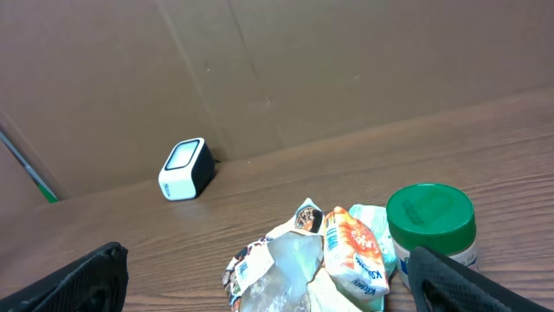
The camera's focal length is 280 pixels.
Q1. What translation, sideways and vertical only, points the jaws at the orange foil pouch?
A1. Translate 6.8 cm to the right and 11.4 cm down.

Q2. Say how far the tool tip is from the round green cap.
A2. It's 18.8 cm.

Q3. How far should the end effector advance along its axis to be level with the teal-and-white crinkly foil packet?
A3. 18.8 cm forward.

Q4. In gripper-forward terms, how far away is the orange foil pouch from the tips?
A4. Looks like 10.6 cm.

